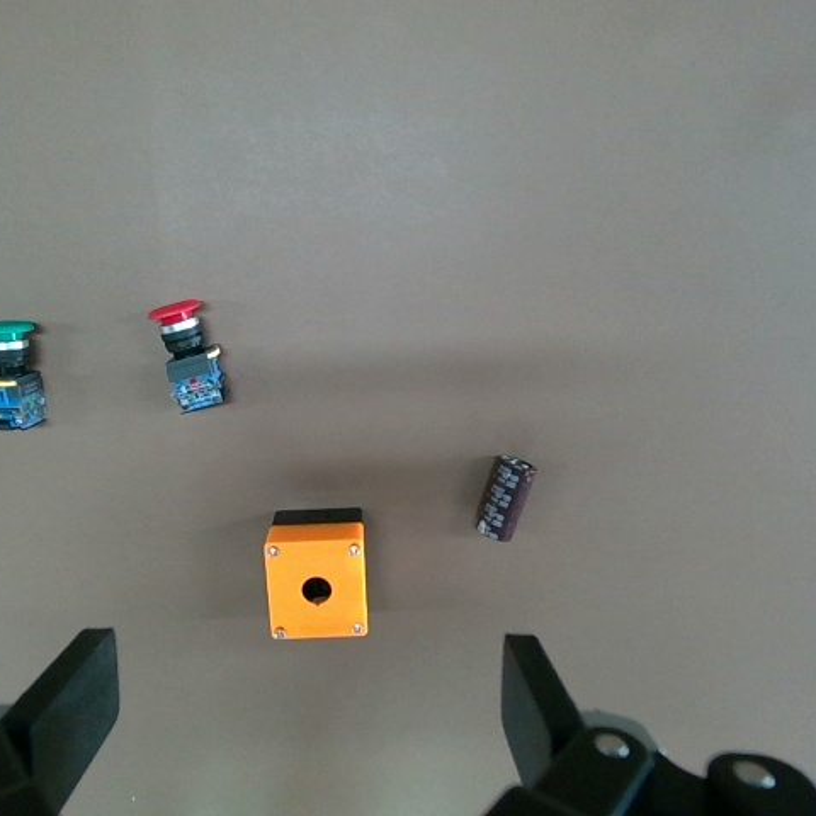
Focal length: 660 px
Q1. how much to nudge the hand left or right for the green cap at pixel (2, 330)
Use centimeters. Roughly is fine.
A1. Maybe 24 cm left.

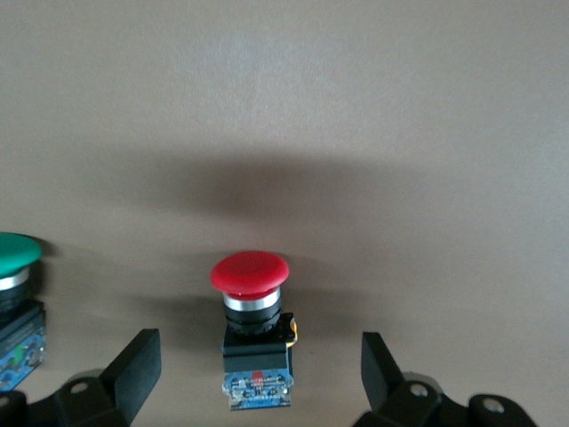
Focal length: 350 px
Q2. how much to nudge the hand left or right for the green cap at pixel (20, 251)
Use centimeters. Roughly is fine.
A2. Maybe 12 cm left.

